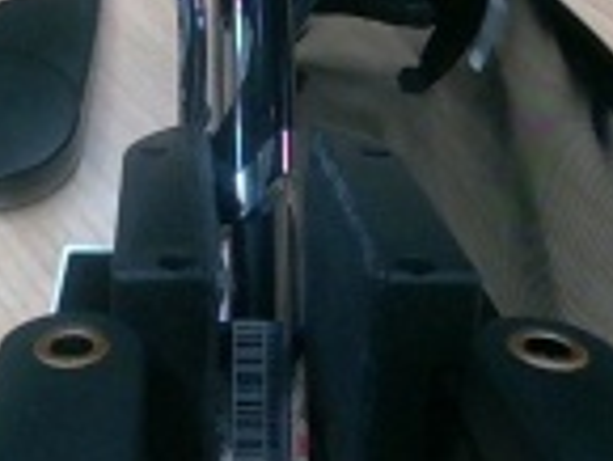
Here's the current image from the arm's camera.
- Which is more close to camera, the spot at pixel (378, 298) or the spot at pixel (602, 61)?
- The spot at pixel (378, 298)
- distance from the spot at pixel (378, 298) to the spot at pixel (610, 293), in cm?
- Approx. 19.8cm
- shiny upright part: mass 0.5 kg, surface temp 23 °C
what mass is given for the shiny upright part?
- 0.5 kg
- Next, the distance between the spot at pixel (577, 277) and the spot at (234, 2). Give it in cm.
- Approx. 16.9cm
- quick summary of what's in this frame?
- Two dark gripper jaws with shiny dark and silvery upright parts and a barcode label between them, a dark rounded object on a pale wood-look surface to the left, and greyish-beige textured material to the right.
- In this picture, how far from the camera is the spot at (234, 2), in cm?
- Approx. 12.0cm
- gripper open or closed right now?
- It's open, with a gap between the two dark jaws.
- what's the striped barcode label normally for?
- Scanning to identify an item
